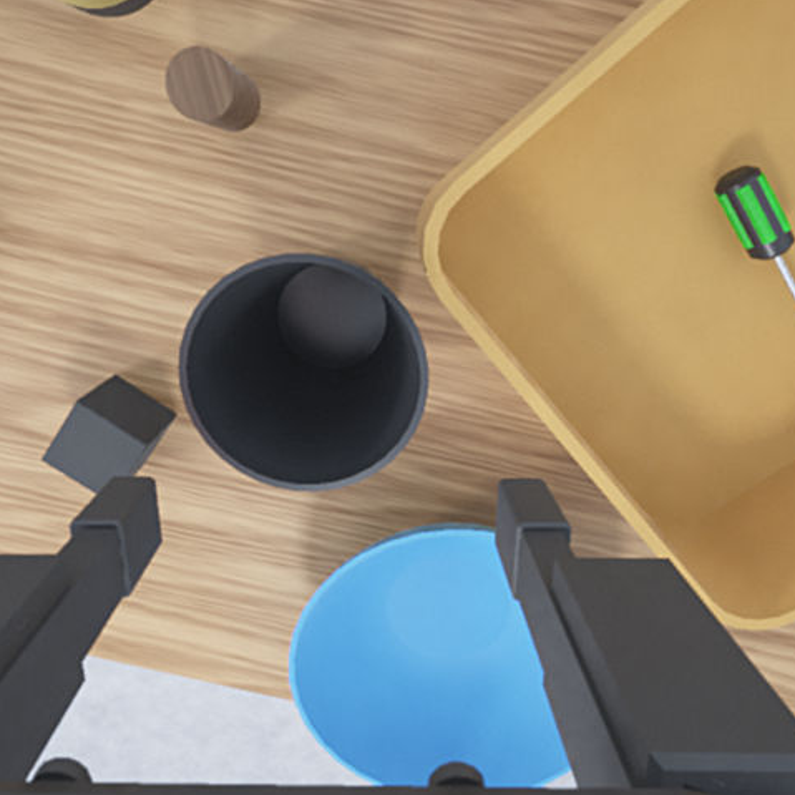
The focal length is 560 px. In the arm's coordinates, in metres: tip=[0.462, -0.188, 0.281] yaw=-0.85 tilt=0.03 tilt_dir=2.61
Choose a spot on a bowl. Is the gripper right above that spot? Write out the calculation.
Bowl: pixel (425, 664)
Where the gripper would land: (367, 313)
Offset right in the image ≈ 0.036 m
Offset up in the image ≈ -0.227 m
Image right, in the arm's axes = (cos(yaw), sin(yaw)) = (cos(-0.85), sin(-0.85)) = (0.660, -0.751)
Image up, in the arm's axes = (-sin(yaw), cos(yaw)) = (0.751, 0.660)
Move = offset right × image right + offset up × image up = 0.036 × (0.660, -0.751) + (-0.227) × (0.751, 0.660) = (-0.147, -0.177) m
Target = tip + move = (0.462, -0.188) + (-0.147, -0.177) = (0.315, -0.365) m
Length of the move = √((-0.147)² + (-0.177)²) = 0.230 m
Lined up (within 0.02 m)? 0.230 ≥ 0.02, so no
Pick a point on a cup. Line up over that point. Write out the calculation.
Cup: pixel (304, 372)
Where the gripper would land: (367, 313)
Offset right in the image ≈ -0.033 m
Offset up in the image ≈ -0.030 m
Image right, in the arm's axes = (cos(yaw), sin(yaw)) = (cos(-0.85), sin(-0.85)) = (0.660, -0.751)
Image up, in the arm's axes = (-sin(yaw), cos(yaw)) = (0.751, 0.660)
Move = offset right × image right + offset up × image up = -0.033 × (0.660, -0.751) + (-0.030) × (0.751, 0.660) = (-0.044, 0.005) m
Target = tip + move = (0.462, -0.188) + (-0.044, 0.005) = (0.418, -0.183) m
Length of the move = √((-0.044)² + 0.005²) = 0.044 m
Already lined up (within 0.02 m)? 0.044 ≥ 0.02, so no
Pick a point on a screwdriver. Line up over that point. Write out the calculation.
Screwdriver: pixel (759, 221)
Where the gripper would land: (367, 313)
Offset right in the image ≈ 0.180 m
Offset up in the image ≈ 0.048 m
Image right, in the arm's axes = (cos(yaw), sin(yaw)) = (cos(-0.85), sin(-0.85)) = (0.660, -0.751)
Image up, in the arm's axes = (-sin(yaw), cos(yaw)) = (0.751, 0.660)
Move = offset right × image right + offset up × image up = 0.180 × (0.660, -0.751) + 0.048 × (0.751, 0.660) = (0.155, -0.103) m
Target = tip + move = (0.462, -0.188) + (0.155, -0.103) = (0.617, -0.291) m
Length of the move = √(0.155² + (-0.103)²) = 0.186 m
Already lined up (within 0.02 m)? 0.186 ≥ 0.02, so no
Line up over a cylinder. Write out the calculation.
Cylinder: pixel (211, 90)
Where the gripper would land: (367, 313)
Offset right in the image ≈ -0.060 m
Offset up in the image ≈ 0.102 m
Image right, in the arm's axes = (cos(yaw), sin(yaw)) = (cos(-0.85), sin(-0.85)) = (0.660, -0.751)
Image up, in the arm's axes = (-sin(yaw), cos(yaw)) = (0.751, 0.660)
Move = offset right × image right + offset up × image up = -0.060 × (0.660, -0.751) + 0.102 × (0.751, 0.660) = (0.037, 0.112) m
Target = tip + move = (0.462, -0.188) + (0.037, 0.112) = (0.499, -0.076) m
Length of the move = √(0.037² + 0.112²) = 0.118 m
Already lined up (within 0.02 m)? 0.118 ≥ 0.02, so no
